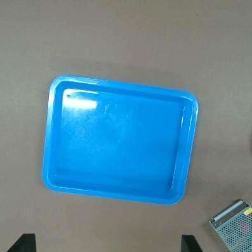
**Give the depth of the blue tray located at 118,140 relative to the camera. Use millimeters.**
Approx. 584 mm.

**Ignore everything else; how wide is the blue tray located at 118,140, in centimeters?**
Approx. 33.5 cm.

